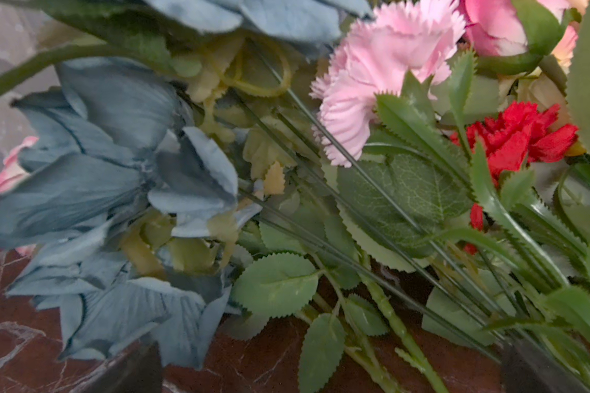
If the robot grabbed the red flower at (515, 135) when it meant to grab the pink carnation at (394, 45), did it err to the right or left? right
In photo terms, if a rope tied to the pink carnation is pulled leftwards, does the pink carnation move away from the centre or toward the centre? toward the centre
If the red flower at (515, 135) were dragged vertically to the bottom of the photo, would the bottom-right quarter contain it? yes
